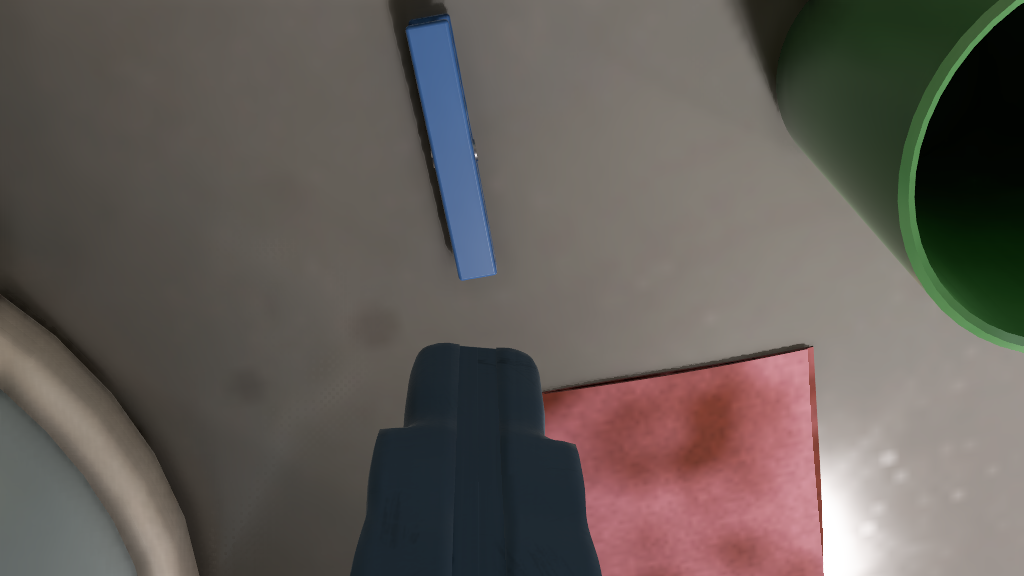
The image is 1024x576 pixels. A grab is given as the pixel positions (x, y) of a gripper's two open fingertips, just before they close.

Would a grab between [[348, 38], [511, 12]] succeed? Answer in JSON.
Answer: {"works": true}

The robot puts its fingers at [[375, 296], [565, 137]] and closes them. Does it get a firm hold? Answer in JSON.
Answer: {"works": true}

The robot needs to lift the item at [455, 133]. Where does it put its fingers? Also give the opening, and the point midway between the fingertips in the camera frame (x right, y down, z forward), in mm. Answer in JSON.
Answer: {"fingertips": [[392, 160], [516, 139]], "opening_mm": 34, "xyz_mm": [-16, -38, 263]}

